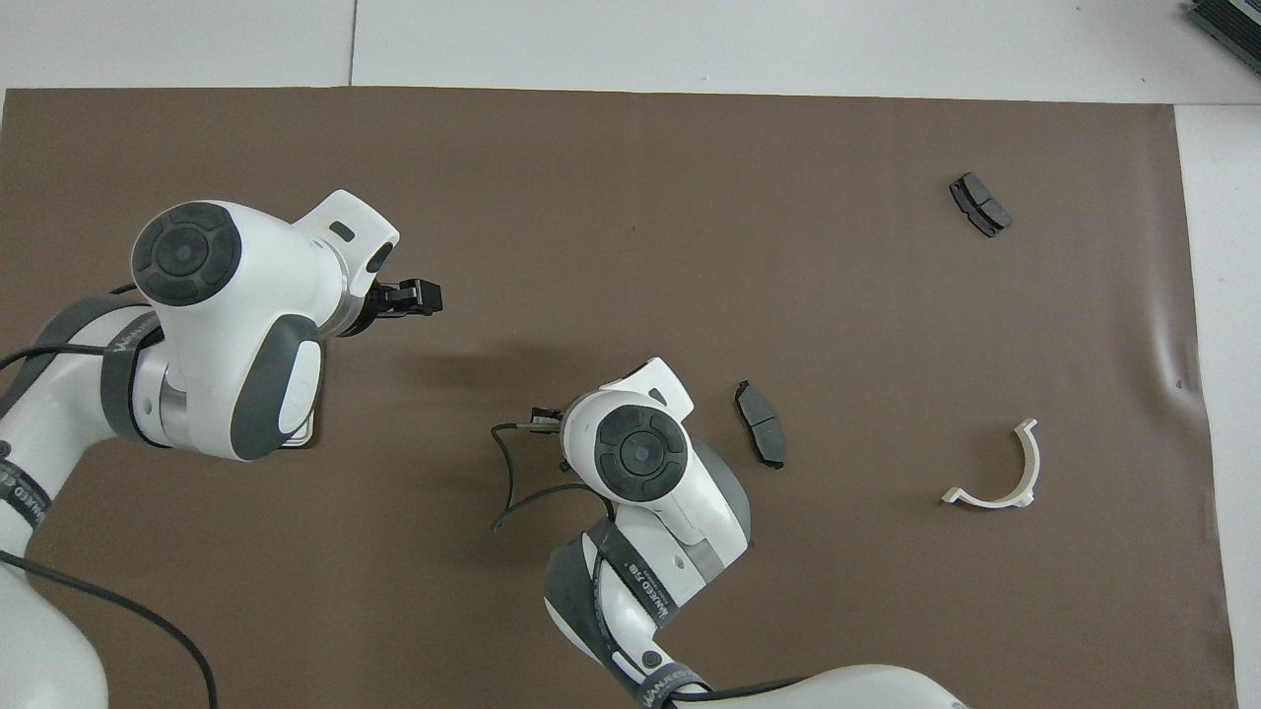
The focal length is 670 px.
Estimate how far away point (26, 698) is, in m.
0.330
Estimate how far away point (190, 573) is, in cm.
82.5
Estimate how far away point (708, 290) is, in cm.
89.4
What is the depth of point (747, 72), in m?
0.939
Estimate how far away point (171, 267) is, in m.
0.426
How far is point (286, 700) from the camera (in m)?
0.810
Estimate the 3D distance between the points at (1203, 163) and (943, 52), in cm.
38.1
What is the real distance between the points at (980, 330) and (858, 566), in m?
0.348
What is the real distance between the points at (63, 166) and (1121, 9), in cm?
149.7
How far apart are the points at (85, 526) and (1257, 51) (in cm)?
166.0
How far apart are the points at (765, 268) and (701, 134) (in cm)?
20.7
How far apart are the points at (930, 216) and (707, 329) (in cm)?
33.9
